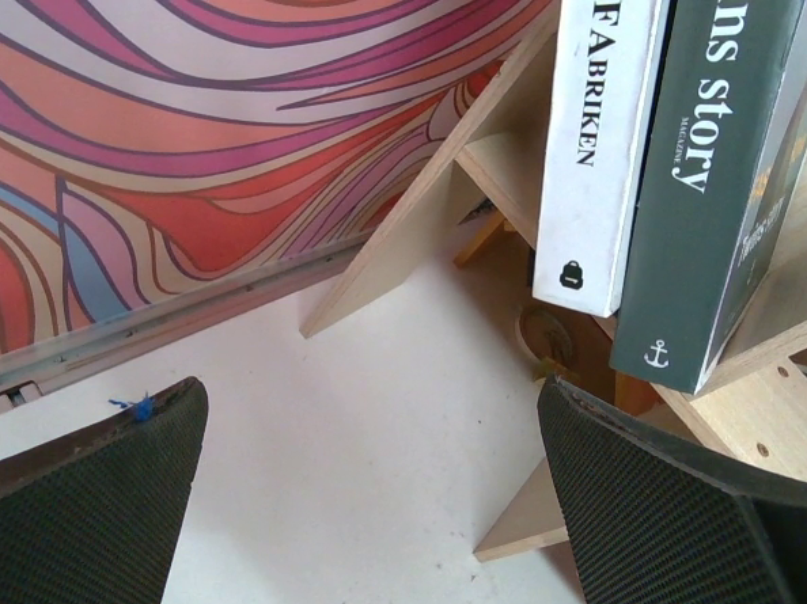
What's the left-right separation from the fingertips to the bookshelf seen at (x=750, y=414)?
Right: 22.1 centimetres
How far to go forward till I'm level with the bookshelf seen at (x=750, y=414)?
About 7.6 centimetres
